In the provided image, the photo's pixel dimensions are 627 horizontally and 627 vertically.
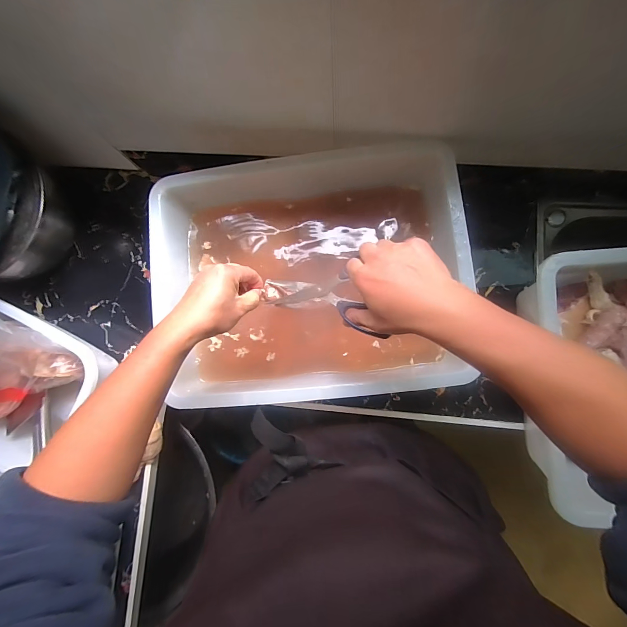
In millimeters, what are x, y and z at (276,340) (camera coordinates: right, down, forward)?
(-66, 48, 581)

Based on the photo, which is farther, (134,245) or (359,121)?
(134,245)

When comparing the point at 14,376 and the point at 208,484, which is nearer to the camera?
the point at 14,376

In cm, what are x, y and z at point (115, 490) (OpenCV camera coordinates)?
(-18.2, 16.3, 29.5)

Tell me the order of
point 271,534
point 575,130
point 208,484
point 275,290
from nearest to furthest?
1. point 271,534
2. point 275,290
3. point 575,130
4. point 208,484

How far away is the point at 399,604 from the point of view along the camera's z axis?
19.8 cm

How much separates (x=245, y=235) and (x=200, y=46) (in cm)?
28.4

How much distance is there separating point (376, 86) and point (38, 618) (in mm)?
683

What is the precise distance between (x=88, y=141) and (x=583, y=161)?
34.68 inches

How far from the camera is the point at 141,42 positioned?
46.6 centimetres

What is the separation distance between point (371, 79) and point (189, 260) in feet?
1.40

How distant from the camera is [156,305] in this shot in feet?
1.72

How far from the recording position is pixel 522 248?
616mm

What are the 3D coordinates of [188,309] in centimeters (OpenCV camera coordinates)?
(-13.9, -0.5, 35.4)

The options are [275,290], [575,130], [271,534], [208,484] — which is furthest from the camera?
[208,484]

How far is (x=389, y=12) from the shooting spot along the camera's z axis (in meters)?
0.45

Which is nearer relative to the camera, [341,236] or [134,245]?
[341,236]

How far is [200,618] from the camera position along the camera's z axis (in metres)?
0.19

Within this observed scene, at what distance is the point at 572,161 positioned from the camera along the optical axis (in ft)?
1.88

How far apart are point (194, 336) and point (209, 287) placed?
0.06m

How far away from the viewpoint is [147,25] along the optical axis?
45.4 centimetres

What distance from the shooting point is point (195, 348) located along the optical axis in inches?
22.94

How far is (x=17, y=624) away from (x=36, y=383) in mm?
486
